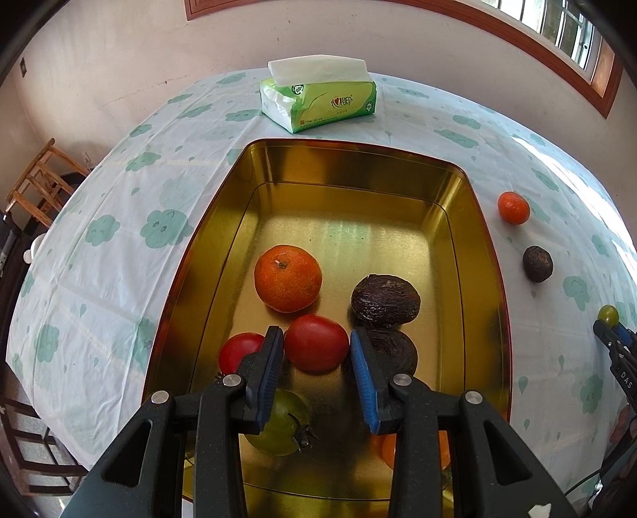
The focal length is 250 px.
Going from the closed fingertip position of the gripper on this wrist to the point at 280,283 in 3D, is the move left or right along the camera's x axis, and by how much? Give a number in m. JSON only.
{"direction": "left", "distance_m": 0.020}

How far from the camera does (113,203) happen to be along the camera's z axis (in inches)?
8.57

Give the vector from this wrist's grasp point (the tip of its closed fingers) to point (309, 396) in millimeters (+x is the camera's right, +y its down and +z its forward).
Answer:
(-4, 39, 0)

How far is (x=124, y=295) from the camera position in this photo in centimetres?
16.0

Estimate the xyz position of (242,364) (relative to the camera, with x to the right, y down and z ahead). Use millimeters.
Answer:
(-30, 38, 91)

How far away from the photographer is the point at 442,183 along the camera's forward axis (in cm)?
17.8

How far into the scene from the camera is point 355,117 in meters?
0.286

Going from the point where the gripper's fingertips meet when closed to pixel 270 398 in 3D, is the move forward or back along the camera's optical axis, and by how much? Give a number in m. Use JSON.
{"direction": "back", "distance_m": 0.052}

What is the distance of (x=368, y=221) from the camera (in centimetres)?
19.2

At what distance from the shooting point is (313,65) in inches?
8.48

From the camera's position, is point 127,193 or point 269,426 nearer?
point 269,426

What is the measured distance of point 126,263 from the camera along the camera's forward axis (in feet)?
0.574

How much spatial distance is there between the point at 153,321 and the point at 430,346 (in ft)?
0.645

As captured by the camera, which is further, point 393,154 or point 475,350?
point 393,154

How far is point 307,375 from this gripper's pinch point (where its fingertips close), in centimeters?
2.9

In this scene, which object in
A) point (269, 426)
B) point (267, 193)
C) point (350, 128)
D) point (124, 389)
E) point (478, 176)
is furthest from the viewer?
point (350, 128)

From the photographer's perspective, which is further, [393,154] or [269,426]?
[393,154]

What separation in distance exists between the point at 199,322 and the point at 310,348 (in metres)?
0.077

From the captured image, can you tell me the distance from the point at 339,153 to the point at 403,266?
3.93 inches

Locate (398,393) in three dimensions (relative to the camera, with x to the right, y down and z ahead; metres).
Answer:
(0.026, 0.039, 0.069)

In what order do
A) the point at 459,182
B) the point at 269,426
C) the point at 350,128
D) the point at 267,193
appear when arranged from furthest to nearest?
1. the point at 350,128
2. the point at 267,193
3. the point at 459,182
4. the point at 269,426

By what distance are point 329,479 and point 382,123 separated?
0.372m

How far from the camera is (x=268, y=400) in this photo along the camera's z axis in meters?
0.076

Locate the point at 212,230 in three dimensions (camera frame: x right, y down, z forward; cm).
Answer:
(-6.6, -2.5, 14.4)

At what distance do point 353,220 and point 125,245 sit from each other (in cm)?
21.7

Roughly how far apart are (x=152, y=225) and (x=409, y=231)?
0.234 meters

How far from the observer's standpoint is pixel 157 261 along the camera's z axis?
0.176m
